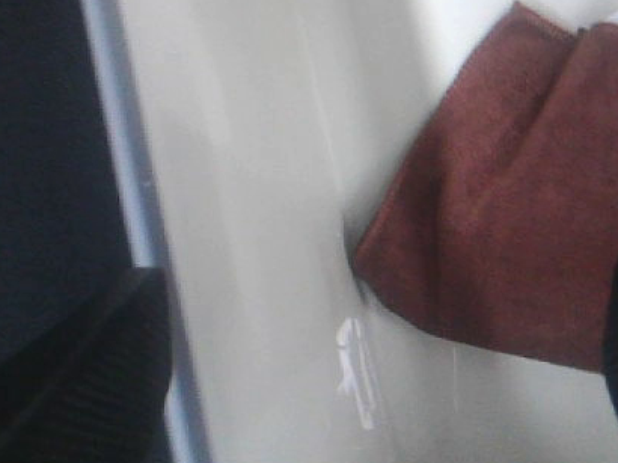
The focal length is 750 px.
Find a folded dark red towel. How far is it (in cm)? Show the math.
Location: (562, 208)
Edges: (525, 356), (594, 28)
Span in pixels = √((594 − 525)² + (356 − 28)²) = 335 px
Physical span ≈ 15.3 cm
Depth = focal length × physical span ÷ span in pixels = 750 × 15.3 ÷ 335 = 34.3 cm
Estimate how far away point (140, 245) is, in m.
0.183
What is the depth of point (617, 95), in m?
0.341
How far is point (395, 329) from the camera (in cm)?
37.2
